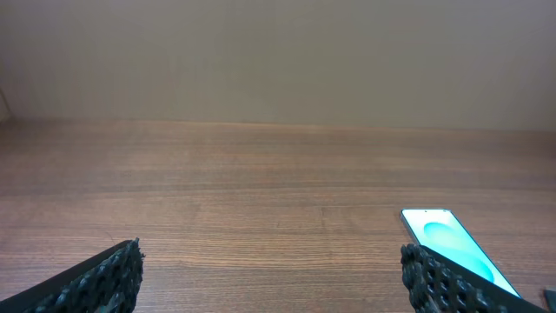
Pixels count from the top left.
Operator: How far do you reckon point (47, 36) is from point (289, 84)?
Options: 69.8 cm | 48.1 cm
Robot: 48.1 cm
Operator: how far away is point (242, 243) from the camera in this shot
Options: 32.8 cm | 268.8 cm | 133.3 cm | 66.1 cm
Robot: 32.8 cm
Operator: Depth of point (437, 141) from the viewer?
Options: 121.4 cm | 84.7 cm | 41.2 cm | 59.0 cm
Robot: 59.0 cm
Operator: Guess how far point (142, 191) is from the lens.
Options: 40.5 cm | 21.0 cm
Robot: 40.5 cm
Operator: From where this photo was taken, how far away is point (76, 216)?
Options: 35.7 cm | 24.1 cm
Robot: 35.7 cm
